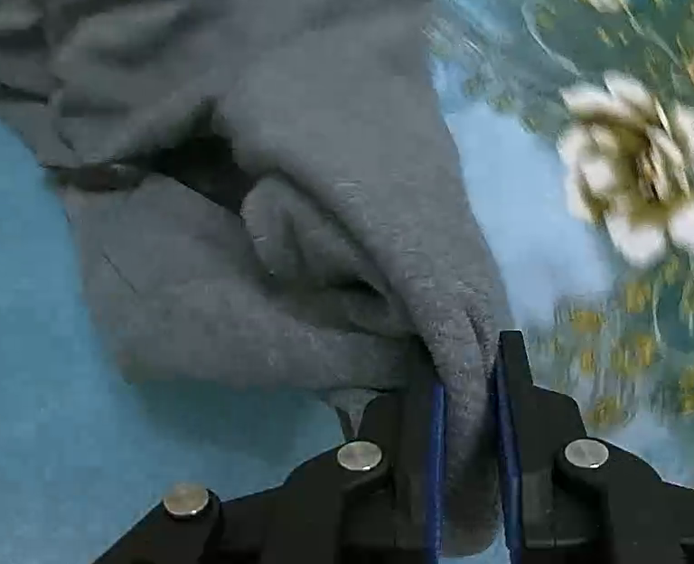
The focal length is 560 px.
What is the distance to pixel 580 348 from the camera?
38.8 centimetres

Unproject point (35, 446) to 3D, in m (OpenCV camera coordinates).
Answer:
(-0.224, 0.120, 0.338)

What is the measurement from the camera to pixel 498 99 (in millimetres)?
390

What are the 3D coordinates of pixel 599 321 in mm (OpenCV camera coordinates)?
(189, 34, 391)

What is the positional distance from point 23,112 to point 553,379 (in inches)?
16.84

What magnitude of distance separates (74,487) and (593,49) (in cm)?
52.6

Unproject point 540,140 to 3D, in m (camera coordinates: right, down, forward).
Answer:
(0.145, -0.106, 0.391)

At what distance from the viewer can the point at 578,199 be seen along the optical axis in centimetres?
39.3

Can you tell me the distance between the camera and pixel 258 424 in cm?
35.4

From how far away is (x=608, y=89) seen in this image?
1.313 feet

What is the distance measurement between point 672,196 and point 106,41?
433mm

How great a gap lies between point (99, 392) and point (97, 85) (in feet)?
0.642

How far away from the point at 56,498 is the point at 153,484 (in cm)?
7.9

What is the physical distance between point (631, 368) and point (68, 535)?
442 millimetres

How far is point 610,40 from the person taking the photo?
15.87 inches

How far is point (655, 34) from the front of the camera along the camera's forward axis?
410mm

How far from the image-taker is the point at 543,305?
15.22 inches

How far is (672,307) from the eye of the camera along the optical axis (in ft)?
1.304
